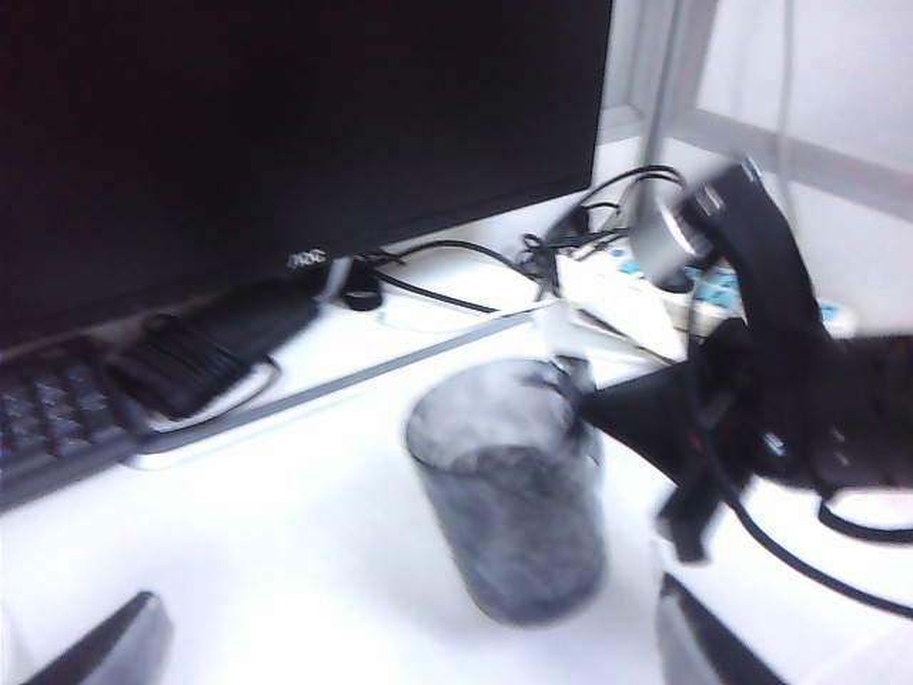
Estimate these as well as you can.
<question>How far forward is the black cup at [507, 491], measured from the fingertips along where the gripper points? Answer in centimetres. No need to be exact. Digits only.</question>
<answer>13</answer>
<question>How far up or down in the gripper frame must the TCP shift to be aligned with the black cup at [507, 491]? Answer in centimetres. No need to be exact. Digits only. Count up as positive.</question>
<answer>-9</answer>
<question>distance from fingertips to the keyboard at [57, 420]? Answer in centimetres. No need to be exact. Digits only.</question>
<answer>39</answer>
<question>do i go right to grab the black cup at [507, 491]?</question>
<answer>Yes.</answer>
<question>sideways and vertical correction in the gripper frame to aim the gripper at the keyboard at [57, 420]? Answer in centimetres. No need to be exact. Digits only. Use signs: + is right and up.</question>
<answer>-25, -16</answer>
